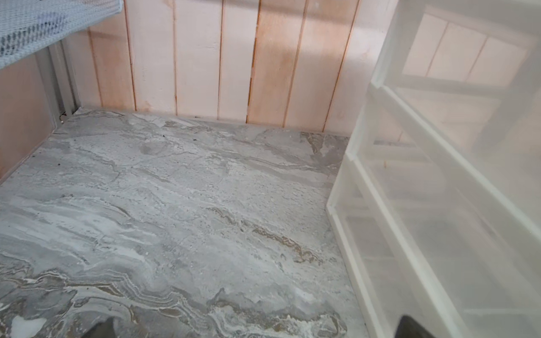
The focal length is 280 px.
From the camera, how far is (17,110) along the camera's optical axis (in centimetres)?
33.3

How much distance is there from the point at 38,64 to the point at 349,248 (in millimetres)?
435

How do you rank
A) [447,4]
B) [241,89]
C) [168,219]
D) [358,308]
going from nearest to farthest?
[447,4] → [358,308] → [168,219] → [241,89]

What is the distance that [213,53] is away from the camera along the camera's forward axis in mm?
423

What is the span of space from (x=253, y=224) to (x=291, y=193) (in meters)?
0.067

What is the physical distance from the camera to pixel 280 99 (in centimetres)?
46.7

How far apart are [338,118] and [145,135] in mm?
308

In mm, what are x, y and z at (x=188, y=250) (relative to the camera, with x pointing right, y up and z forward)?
(-73, -67, 247)

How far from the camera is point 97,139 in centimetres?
35.0

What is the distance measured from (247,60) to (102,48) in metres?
0.215

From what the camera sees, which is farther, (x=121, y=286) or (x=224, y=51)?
(x=224, y=51)

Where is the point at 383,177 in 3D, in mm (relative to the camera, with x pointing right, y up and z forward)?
(88, -6, 230)

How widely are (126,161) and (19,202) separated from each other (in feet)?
0.345

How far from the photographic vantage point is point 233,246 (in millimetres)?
259

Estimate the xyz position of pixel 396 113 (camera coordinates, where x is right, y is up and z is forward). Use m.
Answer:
(0.088, 0.037, 0.207)

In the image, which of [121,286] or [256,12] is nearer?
[121,286]

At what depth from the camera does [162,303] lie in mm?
208

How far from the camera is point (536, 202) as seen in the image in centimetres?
12.3

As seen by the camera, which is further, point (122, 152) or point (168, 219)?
point (122, 152)

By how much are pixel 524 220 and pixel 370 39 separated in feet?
1.218

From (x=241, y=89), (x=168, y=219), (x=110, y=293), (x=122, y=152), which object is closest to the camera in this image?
(x=110, y=293)

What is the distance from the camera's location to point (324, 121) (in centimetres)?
49.2

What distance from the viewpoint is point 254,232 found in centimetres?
27.7
